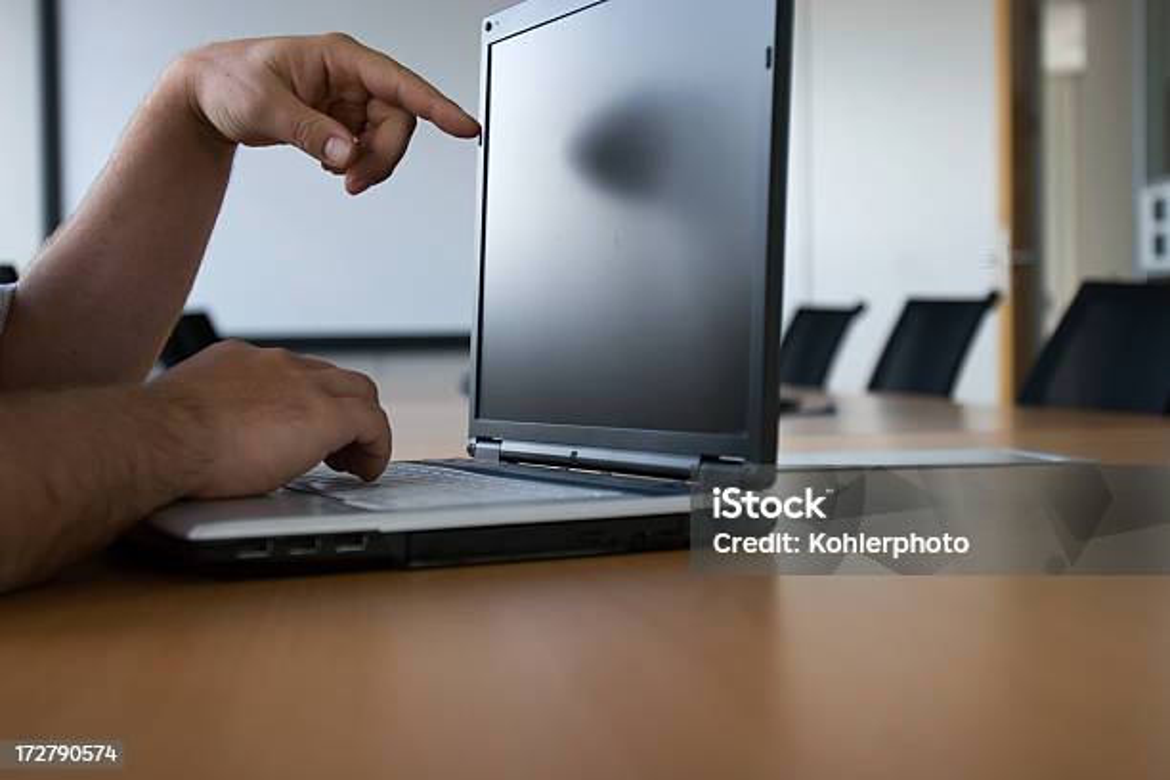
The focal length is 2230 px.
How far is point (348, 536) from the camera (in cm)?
115.0
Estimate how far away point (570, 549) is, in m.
1.194
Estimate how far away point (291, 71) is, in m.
1.397
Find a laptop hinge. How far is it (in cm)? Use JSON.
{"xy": [587, 457], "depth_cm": 137.6}
